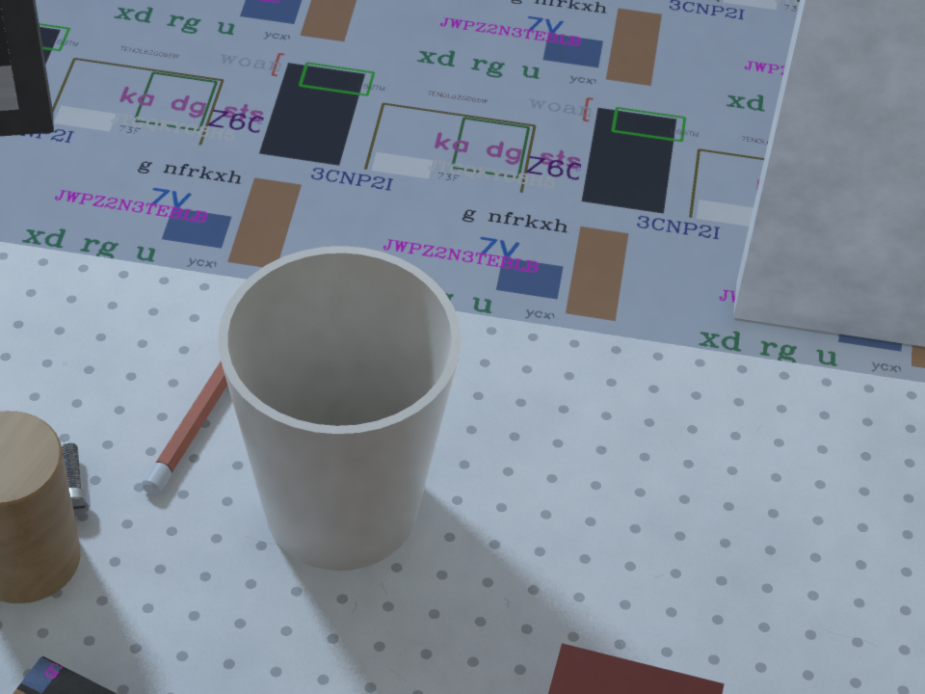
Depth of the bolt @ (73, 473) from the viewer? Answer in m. 0.695 m
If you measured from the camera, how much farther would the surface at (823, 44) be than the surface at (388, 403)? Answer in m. 1.009 m
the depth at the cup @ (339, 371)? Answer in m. 0.688 m
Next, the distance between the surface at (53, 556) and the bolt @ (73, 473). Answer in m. 0.044 m
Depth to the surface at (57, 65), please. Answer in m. 2.174 m
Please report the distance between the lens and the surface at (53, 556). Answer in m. 0.659 m
